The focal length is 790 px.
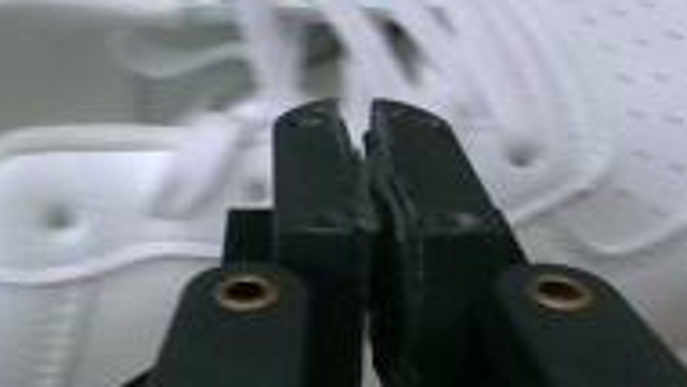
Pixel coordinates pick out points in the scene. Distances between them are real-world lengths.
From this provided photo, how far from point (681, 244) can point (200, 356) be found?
8.1 cm

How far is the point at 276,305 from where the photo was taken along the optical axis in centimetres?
6.8

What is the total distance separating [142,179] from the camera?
0.351 ft

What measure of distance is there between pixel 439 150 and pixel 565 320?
0.028 meters

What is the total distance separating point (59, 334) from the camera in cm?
10.0

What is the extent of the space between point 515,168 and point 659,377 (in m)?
0.055

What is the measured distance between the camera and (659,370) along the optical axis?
6.2 cm

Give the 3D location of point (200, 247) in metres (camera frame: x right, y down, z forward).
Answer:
(-0.018, 0.007, 0.101)

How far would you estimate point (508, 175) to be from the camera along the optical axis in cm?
11.1

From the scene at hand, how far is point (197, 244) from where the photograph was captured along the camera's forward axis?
3.99 inches

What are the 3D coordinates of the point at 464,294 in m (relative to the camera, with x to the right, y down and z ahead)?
(0.011, 0.009, 0.074)

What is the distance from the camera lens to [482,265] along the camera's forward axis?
0.243 ft

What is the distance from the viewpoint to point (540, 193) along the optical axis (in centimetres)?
11.1

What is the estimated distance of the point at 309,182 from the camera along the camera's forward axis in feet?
0.275

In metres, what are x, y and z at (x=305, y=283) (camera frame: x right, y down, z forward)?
(-0.003, 0.008, 0.070)
